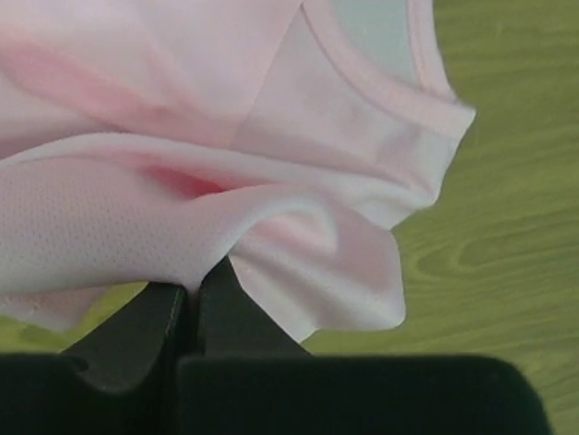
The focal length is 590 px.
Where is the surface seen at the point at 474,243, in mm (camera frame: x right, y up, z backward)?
(90, -12, -302)

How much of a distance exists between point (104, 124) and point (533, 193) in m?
0.211

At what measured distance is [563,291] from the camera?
1.111 ft

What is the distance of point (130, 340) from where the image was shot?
0.278 feet

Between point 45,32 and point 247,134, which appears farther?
point 247,134

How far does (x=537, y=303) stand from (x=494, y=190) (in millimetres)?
78

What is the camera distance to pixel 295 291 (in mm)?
168

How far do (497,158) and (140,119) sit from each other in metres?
0.170

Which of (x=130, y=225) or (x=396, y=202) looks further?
(x=396, y=202)

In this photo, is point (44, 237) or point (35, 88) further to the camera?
point (35, 88)

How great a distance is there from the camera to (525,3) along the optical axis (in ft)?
0.871

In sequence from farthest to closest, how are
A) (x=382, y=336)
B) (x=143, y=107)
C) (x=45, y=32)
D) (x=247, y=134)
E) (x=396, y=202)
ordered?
(x=382, y=336) → (x=396, y=202) → (x=247, y=134) → (x=143, y=107) → (x=45, y=32)

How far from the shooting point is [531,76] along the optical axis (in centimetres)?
28.1

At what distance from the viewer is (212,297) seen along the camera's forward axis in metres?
0.105

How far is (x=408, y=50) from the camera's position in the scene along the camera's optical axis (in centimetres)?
25.1

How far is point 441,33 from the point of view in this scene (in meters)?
0.255

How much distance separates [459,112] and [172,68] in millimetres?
133

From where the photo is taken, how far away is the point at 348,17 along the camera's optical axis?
0.772 ft

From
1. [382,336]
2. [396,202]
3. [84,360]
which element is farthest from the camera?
[382,336]

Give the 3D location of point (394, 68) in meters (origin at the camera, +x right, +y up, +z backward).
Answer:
(0.044, 0.063, -0.252)

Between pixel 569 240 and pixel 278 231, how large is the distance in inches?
8.82

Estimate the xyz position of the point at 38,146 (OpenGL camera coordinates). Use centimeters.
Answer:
(-8.5, 2.4, -19.0)

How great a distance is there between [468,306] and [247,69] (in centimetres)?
17.2
